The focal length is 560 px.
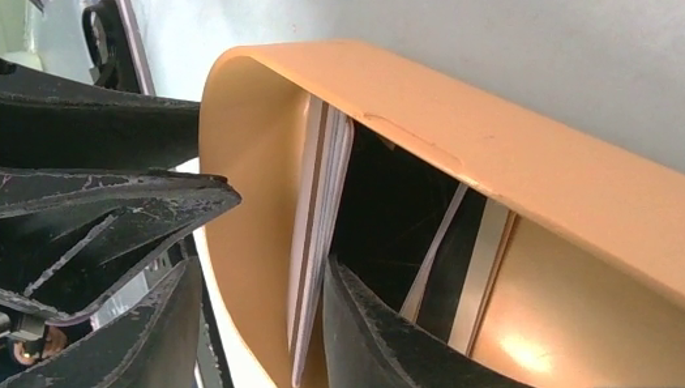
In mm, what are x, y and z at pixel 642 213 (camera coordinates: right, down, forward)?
(44, 3, 90)

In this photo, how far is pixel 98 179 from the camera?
16.1cm

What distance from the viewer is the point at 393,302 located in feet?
0.51

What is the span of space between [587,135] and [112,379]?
0.10 meters

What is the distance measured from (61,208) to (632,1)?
15.4cm

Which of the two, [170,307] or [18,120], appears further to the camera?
[18,120]

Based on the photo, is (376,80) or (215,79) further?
(215,79)

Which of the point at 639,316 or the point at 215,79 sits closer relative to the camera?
the point at 639,316

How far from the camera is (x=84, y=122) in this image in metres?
0.18

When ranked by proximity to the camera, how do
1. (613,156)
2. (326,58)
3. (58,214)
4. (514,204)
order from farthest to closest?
(58,214), (326,58), (613,156), (514,204)

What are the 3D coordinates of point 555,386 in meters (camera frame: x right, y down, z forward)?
(0.047, 0.043, 0.133)

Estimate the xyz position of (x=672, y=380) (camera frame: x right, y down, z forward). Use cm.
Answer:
(6.1, 3.5, 11.2)

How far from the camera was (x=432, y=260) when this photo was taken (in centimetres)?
14.7

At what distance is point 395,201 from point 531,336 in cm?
4.5

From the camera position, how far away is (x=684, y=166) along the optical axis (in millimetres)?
109

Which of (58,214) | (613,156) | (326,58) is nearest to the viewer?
(613,156)

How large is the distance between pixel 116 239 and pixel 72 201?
0.03 m

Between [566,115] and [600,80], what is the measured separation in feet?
0.03

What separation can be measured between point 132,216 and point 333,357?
90 millimetres

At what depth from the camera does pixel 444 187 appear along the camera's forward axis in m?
0.14

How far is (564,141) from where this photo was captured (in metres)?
0.11

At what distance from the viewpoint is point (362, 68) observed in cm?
13.6

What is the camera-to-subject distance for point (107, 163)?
19.9 centimetres
